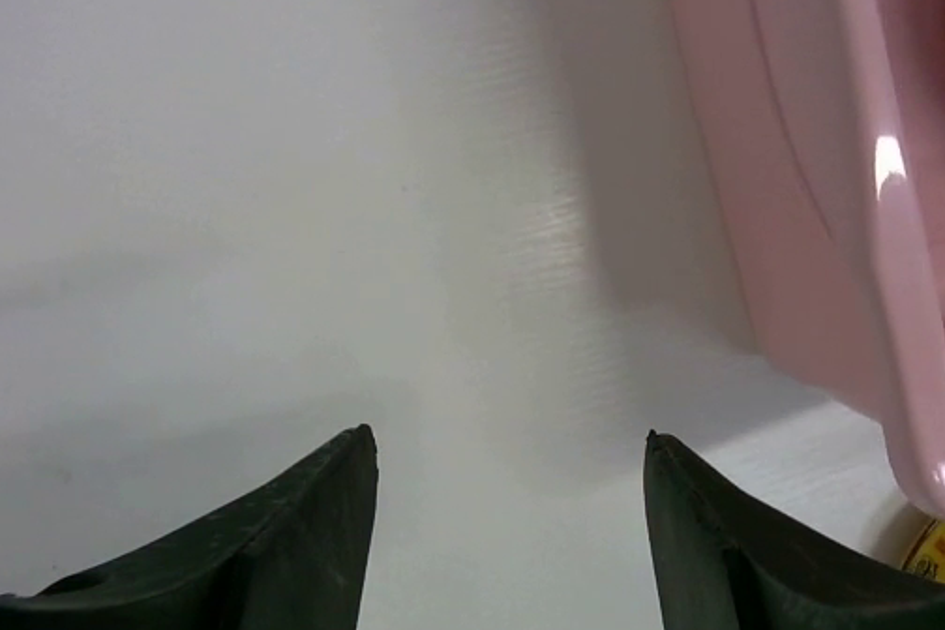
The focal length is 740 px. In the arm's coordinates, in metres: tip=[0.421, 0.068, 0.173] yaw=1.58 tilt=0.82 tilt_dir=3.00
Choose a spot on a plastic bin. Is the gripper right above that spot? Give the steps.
Plastic bin: at (891, 162)
Going straight down, the gripper lands at: (471, 379)
Gap right in the picture ≈ 0.094 m
Gap up in the picture ≈ 0.062 m
Picture right, in the arm's axes = (cos(yaw), sin(yaw)) = (cos(1.58), sin(1.58)) = (-0.009, 1.000)
Picture up, in the arm's axes = (-sin(yaw), cos(yaw)) = (-1.000, -0.009)
Move = gap right × picture right + gap up × picture up = 0.094 × (-0.009, 1.000) + 0.062 × (-1.000, -0.009) = (-0.063, 0.093) m
New position = tip + move = (0.421, 0.068) + (-0.063, 0.093) = (0.358, 0.161) m
Length of the move = √((-0.063)² + 0.093²) = 0.112 m
Lined up (within 0.02 m)? 0.112 ≥ 0.02, so no
